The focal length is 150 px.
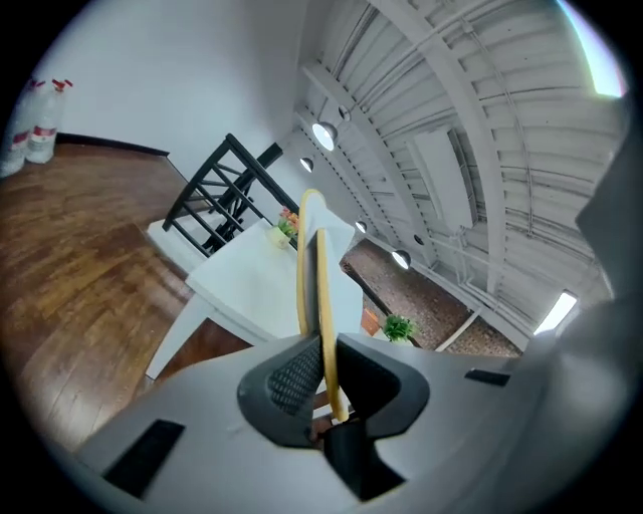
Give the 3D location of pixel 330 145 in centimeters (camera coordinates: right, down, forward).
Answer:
(11.5, -189.8, 225.8)

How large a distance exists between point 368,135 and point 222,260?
132.83 inches

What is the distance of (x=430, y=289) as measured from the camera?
3.755 metres

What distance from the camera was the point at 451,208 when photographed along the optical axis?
197.3 cm

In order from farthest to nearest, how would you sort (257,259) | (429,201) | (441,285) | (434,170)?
1. (441,285)
2. (429,201)
3. (434,170)
4. (257,259)

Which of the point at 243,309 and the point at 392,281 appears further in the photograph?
the point at 392,281

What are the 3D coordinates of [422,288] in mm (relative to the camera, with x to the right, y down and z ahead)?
(2916, 974, 3950)

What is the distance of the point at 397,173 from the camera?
2.855m

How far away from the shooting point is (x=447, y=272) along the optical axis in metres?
3.684

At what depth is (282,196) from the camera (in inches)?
40.31

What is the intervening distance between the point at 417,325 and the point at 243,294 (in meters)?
4.223

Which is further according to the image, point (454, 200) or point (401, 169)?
point (401, 169)

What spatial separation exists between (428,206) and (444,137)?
1969 mm

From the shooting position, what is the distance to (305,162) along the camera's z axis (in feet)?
14.893

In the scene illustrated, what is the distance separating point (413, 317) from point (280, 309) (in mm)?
4207

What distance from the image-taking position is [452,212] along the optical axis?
2013 mm

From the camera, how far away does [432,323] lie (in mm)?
3040

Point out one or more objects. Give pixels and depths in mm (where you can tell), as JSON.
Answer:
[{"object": "slipper", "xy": [312, 252]}, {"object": "table", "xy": [252, 282], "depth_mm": 411}]
